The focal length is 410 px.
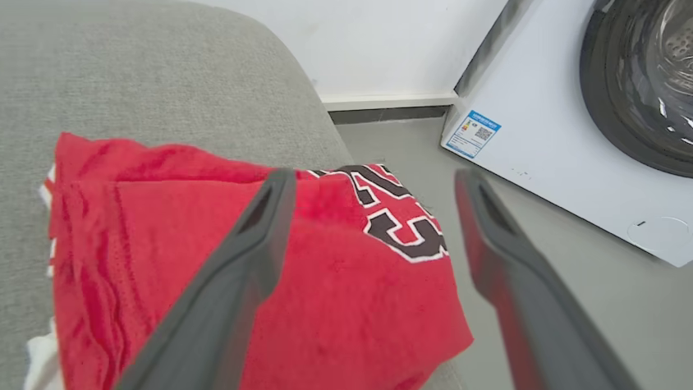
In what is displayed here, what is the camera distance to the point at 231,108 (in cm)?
28.5

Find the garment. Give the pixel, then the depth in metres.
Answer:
[347,309], 0.188 metres

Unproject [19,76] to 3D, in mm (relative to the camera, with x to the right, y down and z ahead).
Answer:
(-197, -71, 240)

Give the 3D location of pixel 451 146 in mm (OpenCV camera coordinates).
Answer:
(224, -105, 838)

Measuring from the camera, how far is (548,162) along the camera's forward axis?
774mm

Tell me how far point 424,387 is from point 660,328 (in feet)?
2.45

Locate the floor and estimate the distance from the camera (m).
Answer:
[667, 357], 0.674 m

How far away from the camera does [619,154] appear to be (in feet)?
2.30

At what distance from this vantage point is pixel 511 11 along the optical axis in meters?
0.66

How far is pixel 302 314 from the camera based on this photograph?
0.18 m

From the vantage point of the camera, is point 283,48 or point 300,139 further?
point 283,48

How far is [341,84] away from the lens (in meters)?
0.72

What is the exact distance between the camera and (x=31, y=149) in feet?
0.70

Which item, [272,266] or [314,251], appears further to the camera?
[314,251]

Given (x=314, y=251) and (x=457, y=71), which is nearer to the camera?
(x=314, y=251)

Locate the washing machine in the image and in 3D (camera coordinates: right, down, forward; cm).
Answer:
[667, 71], at (51.1, -19.4, 58.0)

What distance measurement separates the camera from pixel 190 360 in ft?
0.21

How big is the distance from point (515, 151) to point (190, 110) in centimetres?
68.2

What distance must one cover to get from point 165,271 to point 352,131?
2.102 ft

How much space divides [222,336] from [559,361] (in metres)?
0.05
